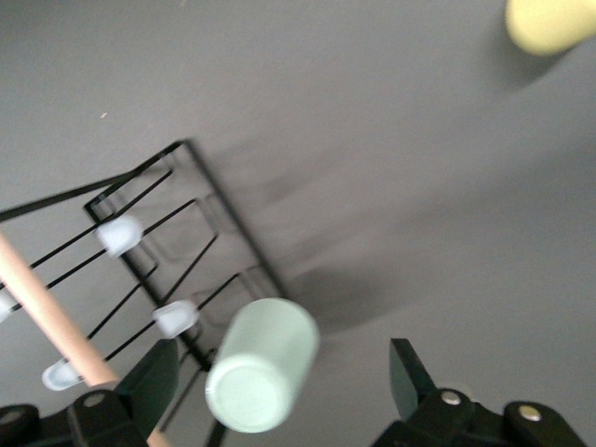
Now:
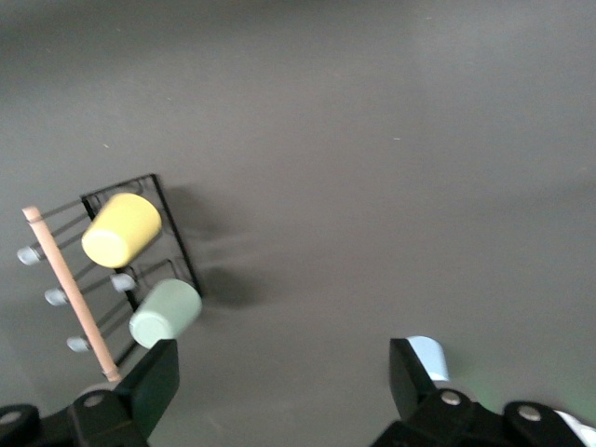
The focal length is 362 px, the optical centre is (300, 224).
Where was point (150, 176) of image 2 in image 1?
[180, 144]
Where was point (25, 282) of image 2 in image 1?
[38, 360]
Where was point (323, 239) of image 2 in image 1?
[486, 174]
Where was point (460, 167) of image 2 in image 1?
out of view
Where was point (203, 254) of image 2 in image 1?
[289, 252]
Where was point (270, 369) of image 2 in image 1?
hidden
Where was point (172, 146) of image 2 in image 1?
[206, 83]
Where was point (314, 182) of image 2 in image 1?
[454, 75]
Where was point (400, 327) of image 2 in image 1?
out of view
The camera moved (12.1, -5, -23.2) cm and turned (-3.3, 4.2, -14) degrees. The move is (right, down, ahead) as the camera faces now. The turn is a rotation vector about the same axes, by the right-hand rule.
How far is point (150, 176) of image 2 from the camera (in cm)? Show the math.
Match in image 1: (180, 144)
Lens distortion: small
Corrected for the turn = (180, 144) rotated by (3.3, -4.2, 14) degrees = (174, 88)
Shift in y = 88 − 176 = -88 px
Pixels from centre = 88 − 224 = -136 px
Depth = (focal length × move down − pixels from centre × move ahead) / shift = (362 × (-5) − (-136) × (-23.2)) / (-88) = (-1810 − 3155.2) / (-88) = -4965.2 / (-88) = 56.4 cm
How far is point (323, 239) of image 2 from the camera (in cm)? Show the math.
Match in image 1: (486, 174)
Lens distortion: small
Corrected for the turn = (486, 174) rotated by (3.3, -4.2, 14) degrees = (464, 197)
Shift in x = 464 − 323 = 141 px
Pixels from centre = 464 − 300 = 164 px
Depth = (focal length × move right − pixels from centre × move ahead) / shift = (362 × 12.1 − 164 × (-23.2)) / 141 = (4380.2 − (-3804.8)) / 141 = 8185 / 141 = 58.0 cm
